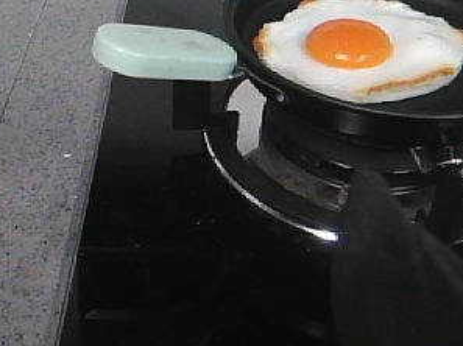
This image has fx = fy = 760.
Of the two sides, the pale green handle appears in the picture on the left.
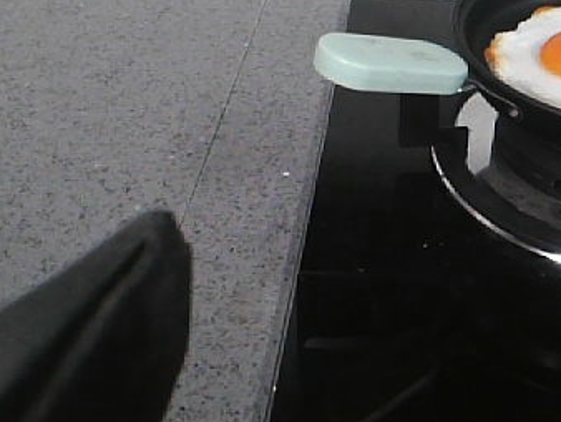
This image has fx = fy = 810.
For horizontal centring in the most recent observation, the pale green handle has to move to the left.
